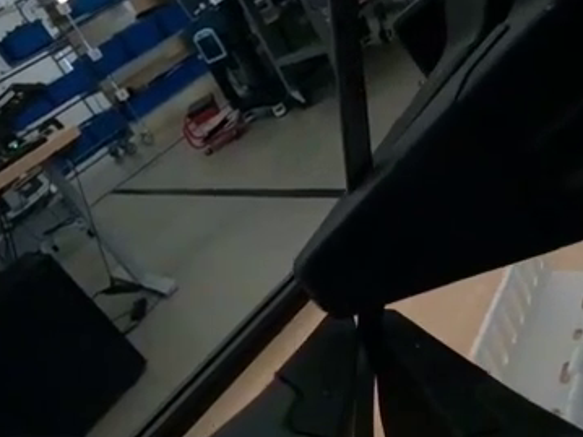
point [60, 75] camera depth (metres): 4.74
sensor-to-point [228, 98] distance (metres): 4.27
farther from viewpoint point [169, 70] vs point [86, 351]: point [169, 70]
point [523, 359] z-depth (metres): 0.26
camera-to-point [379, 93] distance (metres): 3.29
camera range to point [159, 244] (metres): 3.04
